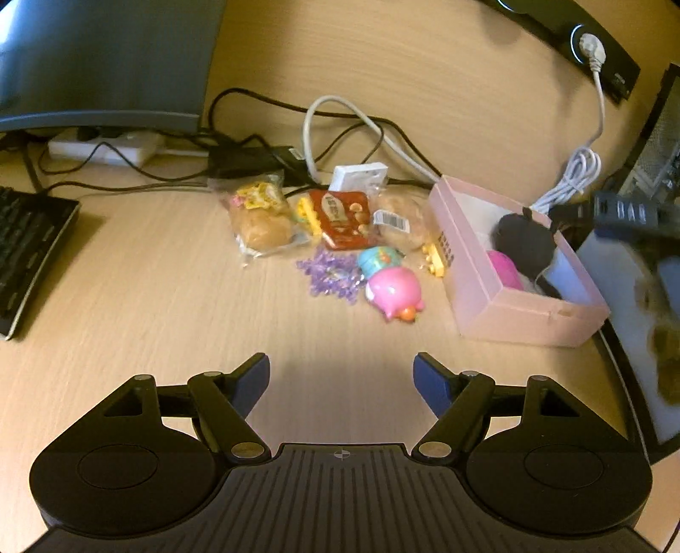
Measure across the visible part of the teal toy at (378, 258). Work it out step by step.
Physical span ≈ 3.9 cm
Endpoints: (359, 268), (397, 250)
Span in pixels = √((397 - 359)² + (268 - 250)²) = 42 px
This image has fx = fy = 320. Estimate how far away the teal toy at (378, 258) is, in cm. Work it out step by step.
Depth = focal length × physical span / span in pixels = 320 × 3.9 / 42 = 29.7 cm
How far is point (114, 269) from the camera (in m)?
0.209
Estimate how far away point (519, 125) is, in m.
0.353
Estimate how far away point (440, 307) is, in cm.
29.2
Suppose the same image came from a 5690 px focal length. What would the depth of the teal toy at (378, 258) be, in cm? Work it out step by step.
Depth = focal length × physical span / span in pixels = 5690 × 3.9 / 42 = 528.4 cm
